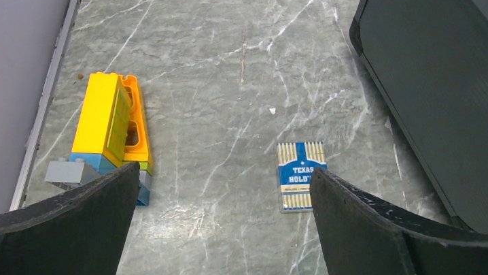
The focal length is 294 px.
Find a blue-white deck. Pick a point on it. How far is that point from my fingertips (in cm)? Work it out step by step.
Where the fingertips would meet: at (224, 170), depth ≈ 14.9 cm
Blue-white deck: at (300, 185), depth ≈ 37.7 cm
Forward = object depth − fingertip depth = 37.7 − 14.9 = 22.8 cm
Right of the fingertips ≈ 9.0 cm
Down from the fingertips ≈ 4.6 cm
Distance = √(forward² + right² + down²) = √(22.8² + 9.0² + 4.6²) = 24.9 cm
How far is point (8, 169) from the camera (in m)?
0.390
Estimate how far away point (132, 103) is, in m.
0.398
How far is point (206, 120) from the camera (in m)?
0.427
